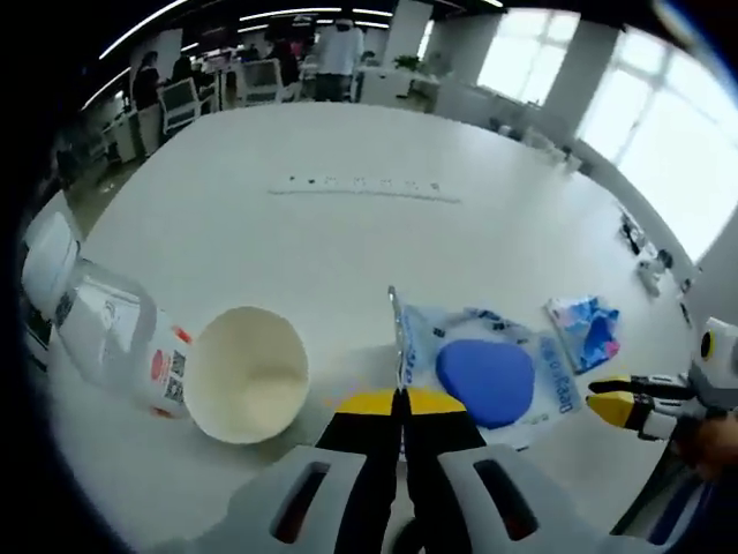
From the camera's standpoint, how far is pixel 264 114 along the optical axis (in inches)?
19.78

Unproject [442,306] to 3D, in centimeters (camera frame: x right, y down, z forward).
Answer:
(4.8, 2.1, 24.1)

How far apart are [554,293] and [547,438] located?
0.654ft

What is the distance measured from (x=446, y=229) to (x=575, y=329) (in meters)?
0.213

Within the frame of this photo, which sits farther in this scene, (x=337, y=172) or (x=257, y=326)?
(x=337, y=172)

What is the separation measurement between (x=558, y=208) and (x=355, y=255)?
1.748ft

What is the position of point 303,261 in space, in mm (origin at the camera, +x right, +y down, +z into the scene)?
(-92, -24, 239)

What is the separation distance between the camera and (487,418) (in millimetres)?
157

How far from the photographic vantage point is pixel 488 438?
0.510 ft

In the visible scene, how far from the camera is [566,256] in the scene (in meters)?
0.363

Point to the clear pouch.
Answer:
[424,337]

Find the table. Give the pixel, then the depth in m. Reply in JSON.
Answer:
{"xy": [346, 242], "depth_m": 0.265}

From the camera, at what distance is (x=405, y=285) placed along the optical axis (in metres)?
0.247

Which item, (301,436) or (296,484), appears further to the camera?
(301,436)

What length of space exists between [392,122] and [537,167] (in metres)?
0.505

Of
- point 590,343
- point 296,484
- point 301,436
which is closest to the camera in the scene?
point 296,484

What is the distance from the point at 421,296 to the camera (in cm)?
24.4

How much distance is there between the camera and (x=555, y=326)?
0.852ft

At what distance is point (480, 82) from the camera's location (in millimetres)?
2857
